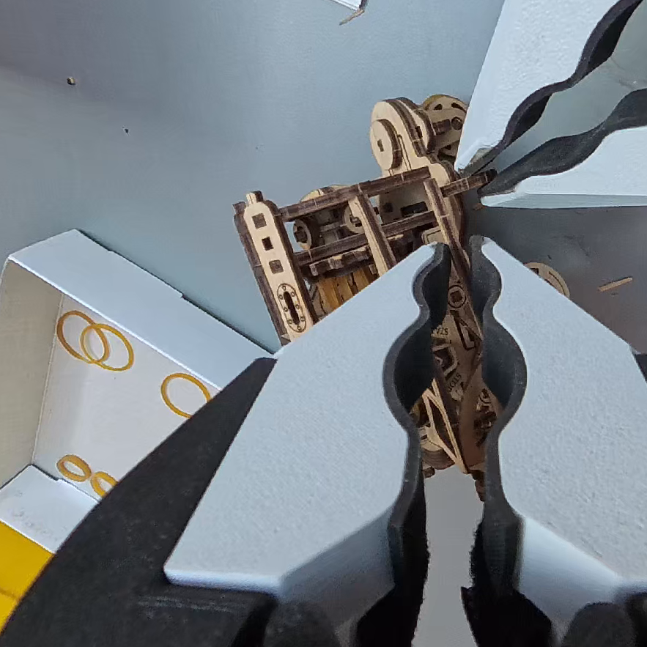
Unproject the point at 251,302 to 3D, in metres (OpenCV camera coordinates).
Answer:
(-0.026, -0.010, 0.274)

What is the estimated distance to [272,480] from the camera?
8.0 cm

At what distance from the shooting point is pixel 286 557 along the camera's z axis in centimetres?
7.0

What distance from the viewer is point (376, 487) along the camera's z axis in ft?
0.248

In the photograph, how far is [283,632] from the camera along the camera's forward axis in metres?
0.063

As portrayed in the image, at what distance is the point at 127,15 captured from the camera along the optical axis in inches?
9.25

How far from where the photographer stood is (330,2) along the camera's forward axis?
7.70 inches

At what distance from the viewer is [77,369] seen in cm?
34.8

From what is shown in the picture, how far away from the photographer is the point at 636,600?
2.26 inches

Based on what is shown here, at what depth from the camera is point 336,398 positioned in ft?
0.297
